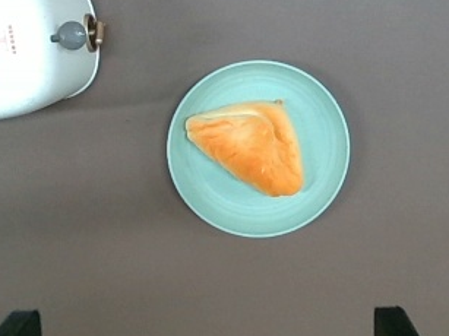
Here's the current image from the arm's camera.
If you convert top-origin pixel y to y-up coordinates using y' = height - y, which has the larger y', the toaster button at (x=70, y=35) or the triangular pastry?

The toaster button.

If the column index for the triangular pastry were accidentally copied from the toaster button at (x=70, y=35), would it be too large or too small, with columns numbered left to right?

Too small.

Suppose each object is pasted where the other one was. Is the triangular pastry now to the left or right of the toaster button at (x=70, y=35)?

Left.

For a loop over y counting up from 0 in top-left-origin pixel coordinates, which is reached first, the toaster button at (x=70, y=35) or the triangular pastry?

The toaster button.

